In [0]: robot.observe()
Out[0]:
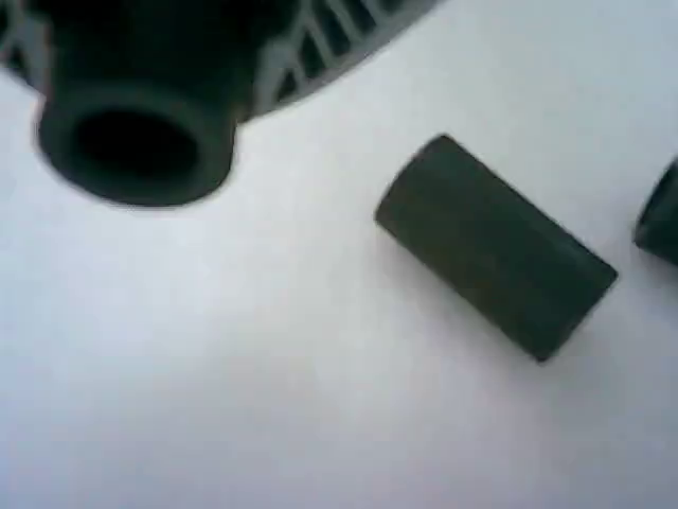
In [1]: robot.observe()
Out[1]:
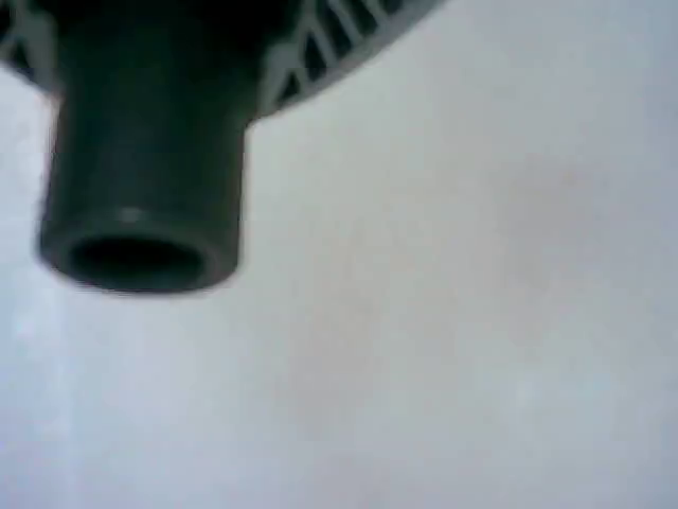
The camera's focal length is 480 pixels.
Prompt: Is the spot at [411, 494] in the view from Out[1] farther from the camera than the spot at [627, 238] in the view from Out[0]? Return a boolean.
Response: true

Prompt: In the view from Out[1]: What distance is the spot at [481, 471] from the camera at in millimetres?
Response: 207 millimetres

